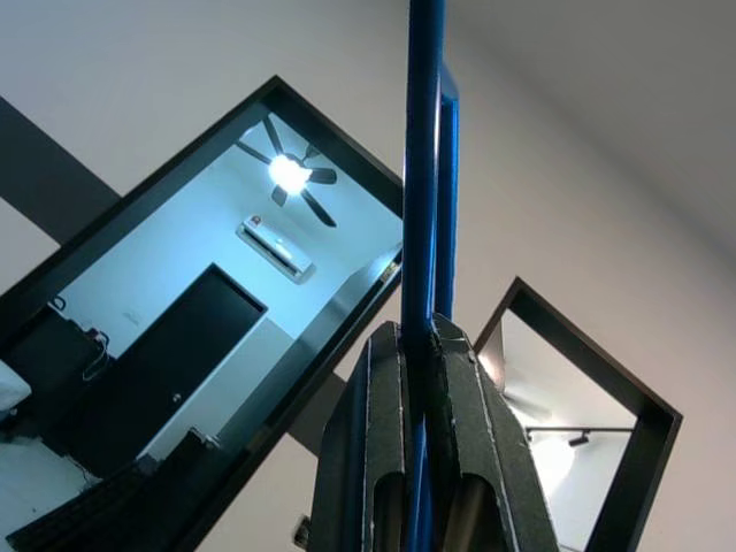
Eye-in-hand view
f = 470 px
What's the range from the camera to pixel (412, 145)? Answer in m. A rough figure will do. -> about 0.08 m
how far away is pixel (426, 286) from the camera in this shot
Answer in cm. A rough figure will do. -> about 9 cm
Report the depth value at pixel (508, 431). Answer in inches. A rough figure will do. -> about 3 in
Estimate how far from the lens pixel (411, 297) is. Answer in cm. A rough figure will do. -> about 9 cm
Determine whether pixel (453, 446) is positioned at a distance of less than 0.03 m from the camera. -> nope
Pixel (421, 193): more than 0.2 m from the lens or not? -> nope
